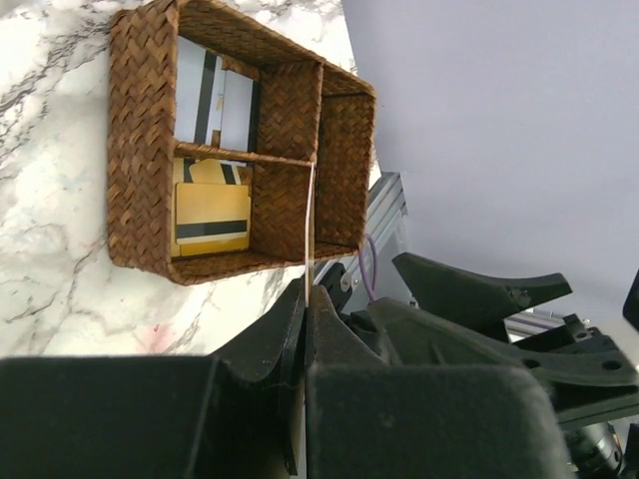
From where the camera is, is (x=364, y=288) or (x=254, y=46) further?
(x=364, y=288)

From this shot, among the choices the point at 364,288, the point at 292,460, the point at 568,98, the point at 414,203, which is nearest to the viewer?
the point at 292,460

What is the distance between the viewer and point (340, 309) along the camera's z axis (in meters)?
0.587

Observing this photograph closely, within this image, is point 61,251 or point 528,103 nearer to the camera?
point 61,251

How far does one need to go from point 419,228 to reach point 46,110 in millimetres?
603

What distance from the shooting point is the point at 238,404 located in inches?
1.76

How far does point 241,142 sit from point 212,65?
0.074 m

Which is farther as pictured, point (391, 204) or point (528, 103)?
point (391, 204)

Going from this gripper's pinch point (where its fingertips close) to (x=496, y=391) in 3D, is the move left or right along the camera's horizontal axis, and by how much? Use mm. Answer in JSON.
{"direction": "right", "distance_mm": 20}

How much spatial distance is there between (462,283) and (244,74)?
280 millimetres

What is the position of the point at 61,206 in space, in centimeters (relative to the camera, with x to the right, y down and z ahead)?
(-18.2, -2.7, 27.0)

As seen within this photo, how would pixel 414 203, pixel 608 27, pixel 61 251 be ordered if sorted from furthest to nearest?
pixel 414 203, pixel 608 27, pixel 61 251

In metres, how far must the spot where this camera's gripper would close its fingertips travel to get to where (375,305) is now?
0.073

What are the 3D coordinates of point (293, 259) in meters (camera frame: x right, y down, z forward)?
(-0.028, 0.015, 0.380)

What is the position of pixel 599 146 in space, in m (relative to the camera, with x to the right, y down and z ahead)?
(0.346, -0.123, 0.482)

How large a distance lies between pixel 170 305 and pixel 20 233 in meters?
0.134

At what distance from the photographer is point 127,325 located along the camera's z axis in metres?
0.324

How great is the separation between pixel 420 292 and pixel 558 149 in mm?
357

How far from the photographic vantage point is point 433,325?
201 mm

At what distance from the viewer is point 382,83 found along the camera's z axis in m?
0.567

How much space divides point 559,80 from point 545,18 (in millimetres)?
73

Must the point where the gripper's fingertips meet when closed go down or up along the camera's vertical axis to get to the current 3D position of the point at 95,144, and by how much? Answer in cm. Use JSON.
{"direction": "up", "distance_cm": 9.1}

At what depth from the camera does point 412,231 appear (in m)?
0.746

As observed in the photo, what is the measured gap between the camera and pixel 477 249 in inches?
27.20

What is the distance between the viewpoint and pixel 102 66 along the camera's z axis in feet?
0.906

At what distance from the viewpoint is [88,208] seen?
0.933 feet

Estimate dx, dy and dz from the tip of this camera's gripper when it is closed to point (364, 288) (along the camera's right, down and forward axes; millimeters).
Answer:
(77, 55, 497)
